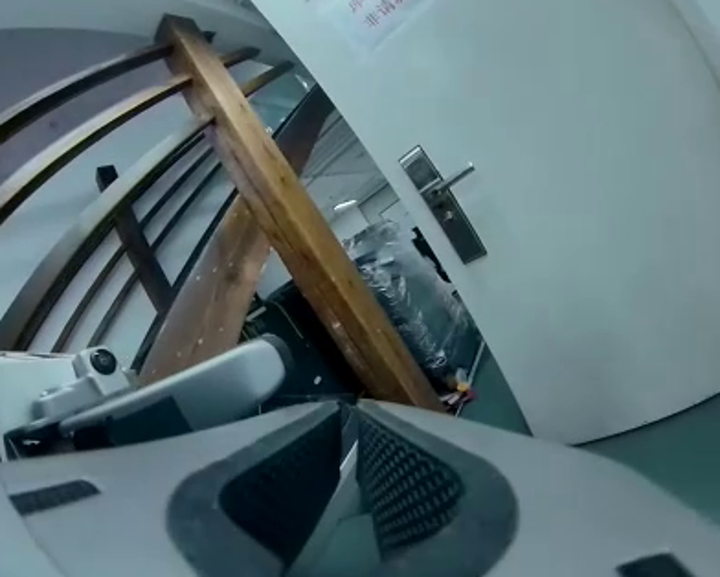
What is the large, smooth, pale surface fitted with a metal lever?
It is a door with a handle.
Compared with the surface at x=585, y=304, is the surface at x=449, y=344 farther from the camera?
Yes
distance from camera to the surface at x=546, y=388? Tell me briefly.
79.0 cm or so.
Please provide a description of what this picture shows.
The picture shows a tilted, wide-angle indoor view past a grey and black gripper, with a wooden frame with slats on the left, a plastic-wrapped dark item behind it, and a pale door with a metal handle on the right.
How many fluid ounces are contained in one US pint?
One US pint contains 16 US fluid ounces.
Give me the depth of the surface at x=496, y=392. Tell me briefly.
Around 138.3 cm.
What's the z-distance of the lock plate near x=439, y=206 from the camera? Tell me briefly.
Somewhere near 71.6 cm.
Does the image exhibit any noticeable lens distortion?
Yes, the image shows strong wide-angle distortion, with straight edges appearing curved.
